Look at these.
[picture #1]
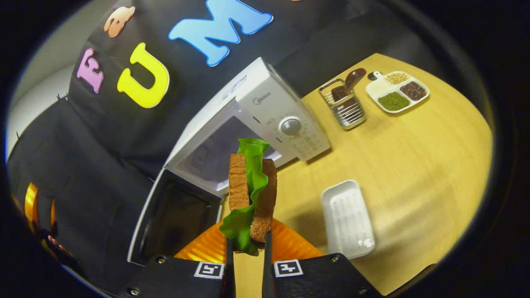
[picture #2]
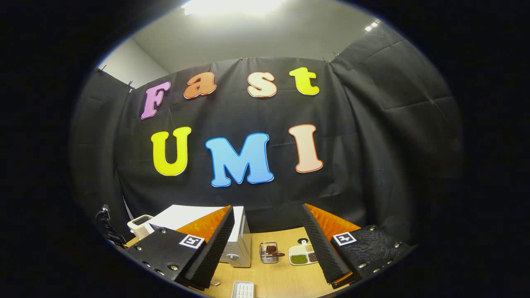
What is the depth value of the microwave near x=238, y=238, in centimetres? about 32.5 cm
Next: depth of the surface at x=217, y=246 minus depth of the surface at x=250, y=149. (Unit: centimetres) about -61.8 cm
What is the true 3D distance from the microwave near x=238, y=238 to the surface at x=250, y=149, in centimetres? about 48.7 cm
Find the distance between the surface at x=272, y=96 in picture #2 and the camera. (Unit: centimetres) about 73.1 cm
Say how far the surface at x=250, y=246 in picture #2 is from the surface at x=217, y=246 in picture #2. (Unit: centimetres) about 57.9 cm
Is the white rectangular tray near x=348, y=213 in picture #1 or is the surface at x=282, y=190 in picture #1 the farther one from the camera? the surface at x=282, y=190 in picture #1
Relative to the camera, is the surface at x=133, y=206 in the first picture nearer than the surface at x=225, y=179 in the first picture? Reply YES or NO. NO
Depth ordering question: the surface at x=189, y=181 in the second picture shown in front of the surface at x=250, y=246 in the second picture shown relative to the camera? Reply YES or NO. NO
